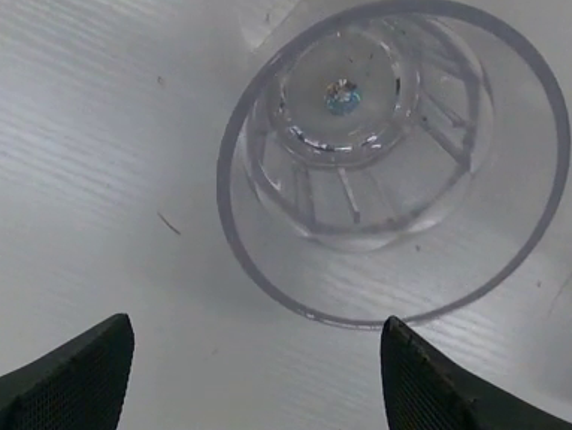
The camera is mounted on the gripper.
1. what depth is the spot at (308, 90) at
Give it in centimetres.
21.8 cm
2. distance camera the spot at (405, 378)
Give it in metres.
0.115 m
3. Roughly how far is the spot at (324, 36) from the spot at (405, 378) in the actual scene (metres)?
0.134 m
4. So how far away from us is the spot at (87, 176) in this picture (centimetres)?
22.6 cm
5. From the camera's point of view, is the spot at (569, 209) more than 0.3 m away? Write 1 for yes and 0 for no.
0
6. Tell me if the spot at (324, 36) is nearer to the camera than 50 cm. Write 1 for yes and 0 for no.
1
